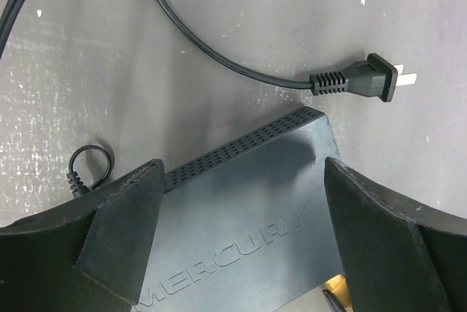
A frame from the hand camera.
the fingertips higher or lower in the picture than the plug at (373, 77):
lower
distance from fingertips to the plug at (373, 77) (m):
0.08
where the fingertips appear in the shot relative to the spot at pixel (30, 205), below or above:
above
